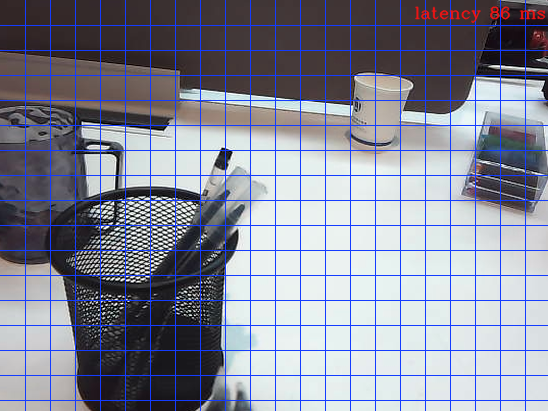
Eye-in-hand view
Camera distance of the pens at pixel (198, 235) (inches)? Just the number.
9.3
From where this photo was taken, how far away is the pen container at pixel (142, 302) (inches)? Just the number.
7.9
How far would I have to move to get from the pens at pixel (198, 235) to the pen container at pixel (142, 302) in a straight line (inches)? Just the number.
1.9
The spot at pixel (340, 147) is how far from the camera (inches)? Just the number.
24.1
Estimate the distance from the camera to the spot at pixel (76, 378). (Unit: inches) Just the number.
10.4
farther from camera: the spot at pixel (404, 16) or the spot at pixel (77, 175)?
spot at pixel (404, 16)
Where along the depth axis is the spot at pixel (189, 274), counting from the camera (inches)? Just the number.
8.0
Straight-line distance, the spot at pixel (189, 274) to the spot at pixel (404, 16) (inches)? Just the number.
22.1
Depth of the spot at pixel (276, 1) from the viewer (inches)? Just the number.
25.0
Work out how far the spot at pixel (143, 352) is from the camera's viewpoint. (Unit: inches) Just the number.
8.7
